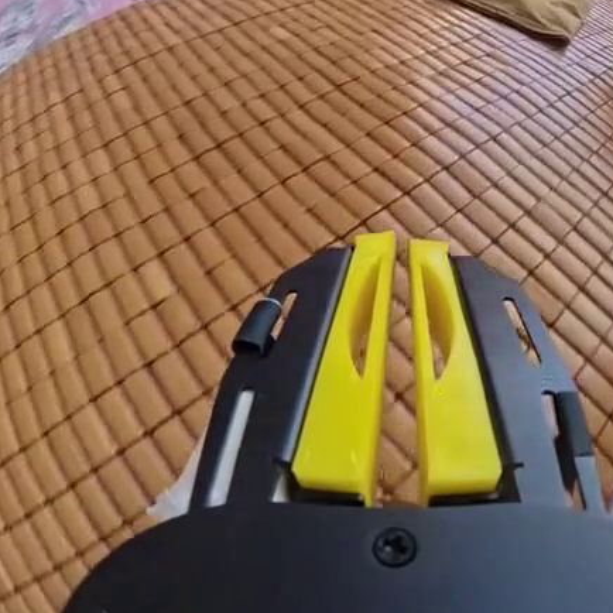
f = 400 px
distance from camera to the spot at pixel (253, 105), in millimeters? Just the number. 446
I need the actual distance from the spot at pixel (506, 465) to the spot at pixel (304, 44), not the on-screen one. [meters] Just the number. 0.600
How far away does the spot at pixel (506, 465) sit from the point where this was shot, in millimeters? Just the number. 62
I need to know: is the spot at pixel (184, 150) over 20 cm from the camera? yes
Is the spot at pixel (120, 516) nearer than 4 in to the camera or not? no
